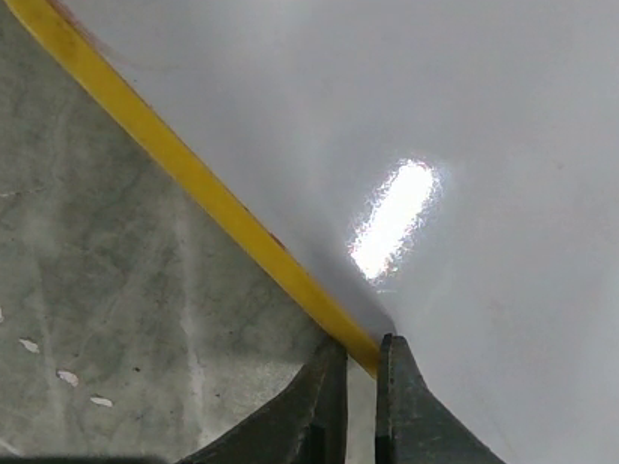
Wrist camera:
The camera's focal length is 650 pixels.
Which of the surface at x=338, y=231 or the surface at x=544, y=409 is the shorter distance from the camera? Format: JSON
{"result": "surface at x=338, y=231"}
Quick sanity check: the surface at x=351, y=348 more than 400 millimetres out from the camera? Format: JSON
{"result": false}
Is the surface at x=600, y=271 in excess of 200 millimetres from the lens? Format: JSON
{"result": false}
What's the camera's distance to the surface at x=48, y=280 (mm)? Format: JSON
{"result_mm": 135}
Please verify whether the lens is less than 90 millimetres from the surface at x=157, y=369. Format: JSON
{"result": false}
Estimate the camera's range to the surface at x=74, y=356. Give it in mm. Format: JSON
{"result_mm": 142}
